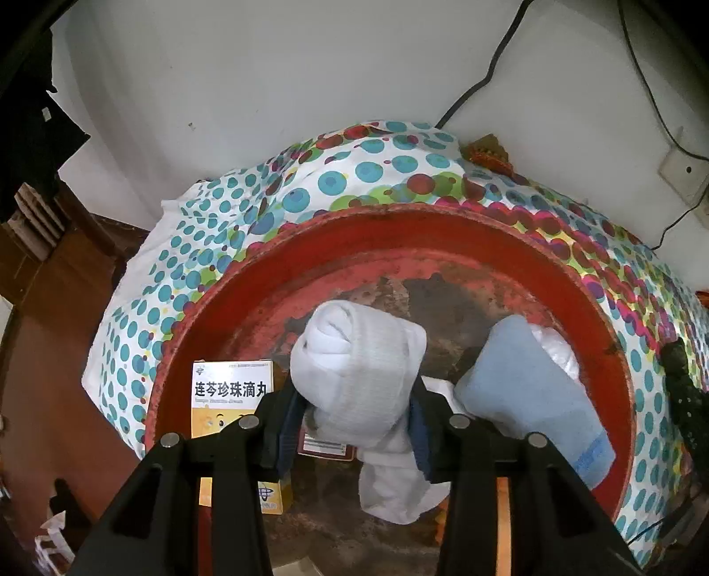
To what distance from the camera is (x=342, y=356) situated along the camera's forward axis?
8.7 centimetres

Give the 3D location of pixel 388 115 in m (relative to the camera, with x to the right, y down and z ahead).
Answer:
(0.043, -0.230, 0.281)

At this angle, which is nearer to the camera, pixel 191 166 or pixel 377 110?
pixel 377 110

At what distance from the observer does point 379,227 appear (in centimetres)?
19.0

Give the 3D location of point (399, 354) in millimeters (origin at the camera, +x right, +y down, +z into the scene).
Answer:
(15, 17, 87)

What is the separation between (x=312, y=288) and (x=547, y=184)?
0.321 metres

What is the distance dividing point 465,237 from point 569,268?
3.46 inches

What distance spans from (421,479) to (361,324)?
76mm

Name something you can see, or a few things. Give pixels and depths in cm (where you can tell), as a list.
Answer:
- white plastic bag (559,350): 12.8 cm
- small red-and-white card (324,448): 12.0 cm
- yellow-and-white medicine box (231,390): 13.0 cm
- brown floor (53,355)
- rolled white sock (359,359): 8.4 cm
- round red tray (399,231): 19.3 cm

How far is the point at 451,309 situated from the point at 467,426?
0.404 ft

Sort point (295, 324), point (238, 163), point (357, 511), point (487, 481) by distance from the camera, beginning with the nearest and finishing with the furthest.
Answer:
1. point (487, 481)
2. point (357, 511)
3. point (295, 324)
4. point (238, 163)

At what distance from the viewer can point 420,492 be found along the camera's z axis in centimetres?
9.7

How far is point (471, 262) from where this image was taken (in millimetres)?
202

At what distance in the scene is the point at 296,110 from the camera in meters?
0.312

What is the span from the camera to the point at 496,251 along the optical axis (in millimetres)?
188

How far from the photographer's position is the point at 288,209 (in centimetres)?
21.7

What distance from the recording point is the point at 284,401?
0.088 meters

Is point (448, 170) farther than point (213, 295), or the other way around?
point (448, 170)
